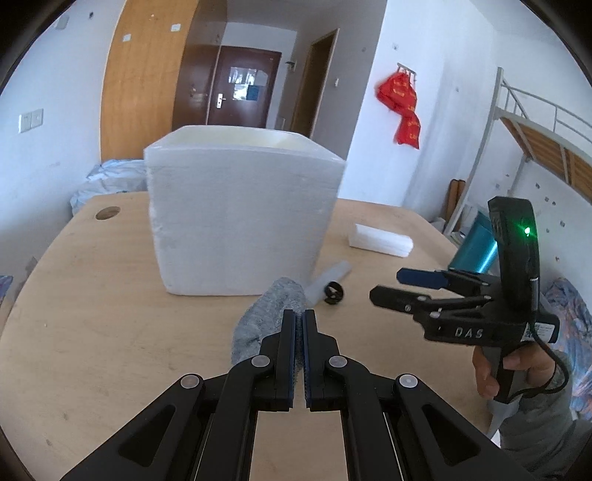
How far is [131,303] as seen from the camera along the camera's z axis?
200mm

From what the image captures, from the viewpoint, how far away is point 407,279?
0.232 m

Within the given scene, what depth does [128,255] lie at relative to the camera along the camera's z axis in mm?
256

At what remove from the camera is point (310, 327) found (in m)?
0.104

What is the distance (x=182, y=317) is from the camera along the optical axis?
0.208 meters

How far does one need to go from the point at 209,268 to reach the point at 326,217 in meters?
0.125

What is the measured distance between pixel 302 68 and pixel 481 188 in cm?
266.2

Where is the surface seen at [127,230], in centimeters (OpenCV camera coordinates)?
(-28.3, -4.5, 29.9)

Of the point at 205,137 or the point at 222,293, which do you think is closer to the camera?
the point at 222,293

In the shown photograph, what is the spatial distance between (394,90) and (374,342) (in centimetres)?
166.8

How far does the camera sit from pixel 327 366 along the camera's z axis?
0.075m

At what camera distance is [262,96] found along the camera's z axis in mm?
3100

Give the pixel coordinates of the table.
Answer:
(93, 315)

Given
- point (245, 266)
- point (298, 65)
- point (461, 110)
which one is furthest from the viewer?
point (298, 65)

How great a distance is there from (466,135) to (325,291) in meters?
2.526

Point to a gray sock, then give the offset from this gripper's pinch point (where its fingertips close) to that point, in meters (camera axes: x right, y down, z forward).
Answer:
(266, 315), offset (-0.016, -0.003, -0.009)

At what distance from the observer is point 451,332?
0.388 ft

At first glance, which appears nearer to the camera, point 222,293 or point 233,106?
point 222,293

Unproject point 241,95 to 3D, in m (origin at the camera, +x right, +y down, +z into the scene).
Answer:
(-0.927, -2.678, 2.994)

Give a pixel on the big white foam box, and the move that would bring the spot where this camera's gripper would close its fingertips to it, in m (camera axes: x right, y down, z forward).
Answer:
[241,218], offset (-0.048, -0.068, 0.059)
